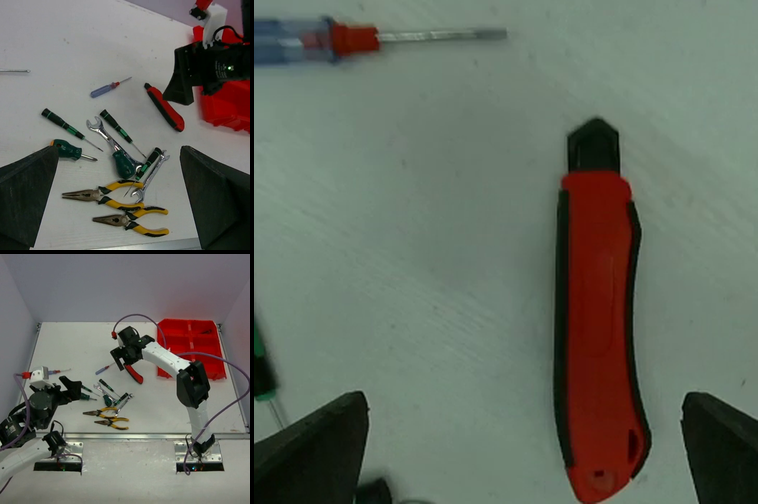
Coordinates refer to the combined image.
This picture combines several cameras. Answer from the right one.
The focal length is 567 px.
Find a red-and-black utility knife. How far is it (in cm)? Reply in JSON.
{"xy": [599, 358], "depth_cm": 23.0}
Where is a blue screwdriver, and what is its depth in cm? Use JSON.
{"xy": [280, 42], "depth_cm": 20.1}
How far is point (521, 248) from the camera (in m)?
0.24
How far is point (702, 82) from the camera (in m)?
0.22
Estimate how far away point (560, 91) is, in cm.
21.7
